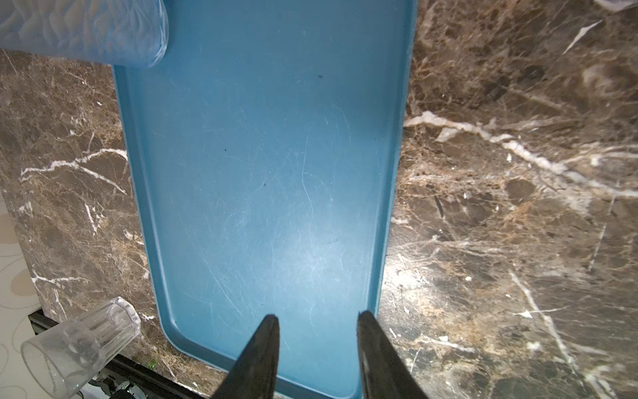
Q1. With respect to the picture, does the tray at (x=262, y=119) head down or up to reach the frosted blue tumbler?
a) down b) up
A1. b

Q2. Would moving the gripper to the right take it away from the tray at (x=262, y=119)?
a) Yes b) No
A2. a

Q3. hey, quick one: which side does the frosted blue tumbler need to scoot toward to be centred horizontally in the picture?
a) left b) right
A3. b

